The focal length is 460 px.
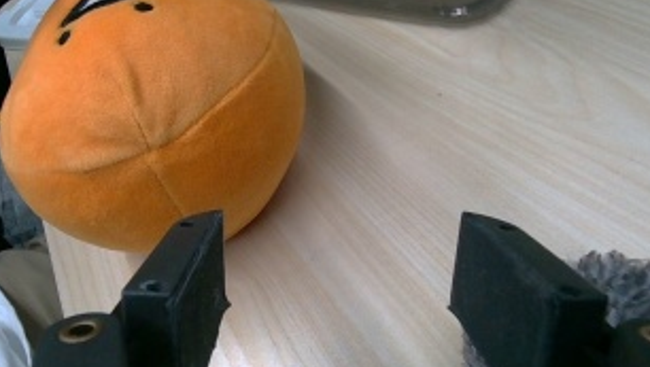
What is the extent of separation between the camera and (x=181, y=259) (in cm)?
7.9

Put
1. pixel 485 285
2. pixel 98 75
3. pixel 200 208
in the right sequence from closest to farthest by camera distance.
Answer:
pixel 485 285 < pixel 98 75 < pixel 200 208

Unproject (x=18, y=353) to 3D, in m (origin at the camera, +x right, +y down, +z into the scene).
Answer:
(-0.208, 0.115, 0.291)

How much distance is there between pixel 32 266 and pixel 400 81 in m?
0.313

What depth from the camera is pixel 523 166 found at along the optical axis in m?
0.190

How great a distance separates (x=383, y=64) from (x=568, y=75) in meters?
0.087

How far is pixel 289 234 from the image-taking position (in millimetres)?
199

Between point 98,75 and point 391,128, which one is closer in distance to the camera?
point 98,75

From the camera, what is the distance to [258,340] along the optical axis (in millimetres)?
172

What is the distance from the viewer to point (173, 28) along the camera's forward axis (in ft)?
0.481

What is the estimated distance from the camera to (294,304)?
17.8 centimetres

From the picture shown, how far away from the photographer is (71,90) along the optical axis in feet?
0.448

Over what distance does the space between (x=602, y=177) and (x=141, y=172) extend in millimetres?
164

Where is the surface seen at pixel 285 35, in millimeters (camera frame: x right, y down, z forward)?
(-16, -58, 183)

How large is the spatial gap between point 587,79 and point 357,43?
0.118 meters

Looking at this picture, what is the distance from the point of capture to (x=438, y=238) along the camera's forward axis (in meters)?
0.179

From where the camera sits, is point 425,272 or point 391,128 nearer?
point 425,272

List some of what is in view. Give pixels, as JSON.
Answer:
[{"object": "cloth", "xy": [629, 283]}]
